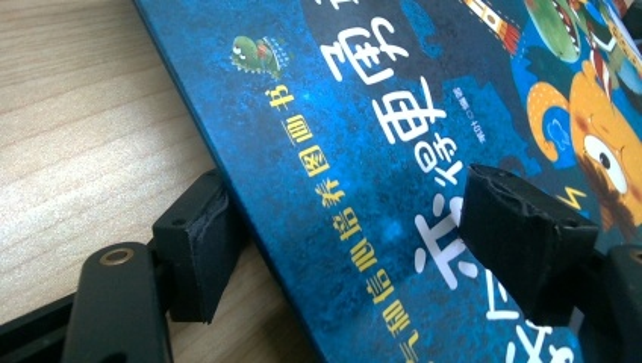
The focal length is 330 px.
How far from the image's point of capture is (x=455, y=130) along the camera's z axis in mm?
117

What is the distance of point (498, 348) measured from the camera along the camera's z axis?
0.097 metres

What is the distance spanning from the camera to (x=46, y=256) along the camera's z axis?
0.083 metres

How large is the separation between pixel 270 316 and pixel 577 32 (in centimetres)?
23.9

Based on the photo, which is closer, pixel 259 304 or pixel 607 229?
pixel 259 304

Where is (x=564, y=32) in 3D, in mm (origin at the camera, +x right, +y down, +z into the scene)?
(143, -88, 192)

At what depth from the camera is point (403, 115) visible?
0.342 ft

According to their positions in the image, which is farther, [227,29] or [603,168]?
[603,168]

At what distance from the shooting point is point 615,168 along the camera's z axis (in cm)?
17.6

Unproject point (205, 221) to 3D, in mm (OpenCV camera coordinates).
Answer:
(-24, 8, 67)

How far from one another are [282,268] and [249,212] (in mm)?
15

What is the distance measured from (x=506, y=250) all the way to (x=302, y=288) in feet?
0.162

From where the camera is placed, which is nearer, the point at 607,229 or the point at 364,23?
the point at 364,23

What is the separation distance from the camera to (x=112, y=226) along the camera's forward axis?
9.1 cm

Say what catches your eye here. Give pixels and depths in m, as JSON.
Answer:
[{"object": "blue book", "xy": [364, 152], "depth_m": 0.094}]

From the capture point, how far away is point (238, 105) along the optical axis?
0.268 ft

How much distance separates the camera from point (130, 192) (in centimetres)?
9.5
